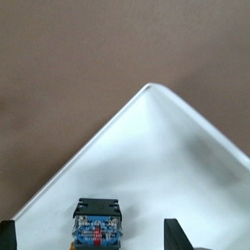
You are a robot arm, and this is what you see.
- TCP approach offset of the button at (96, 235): 1.5 centimeters
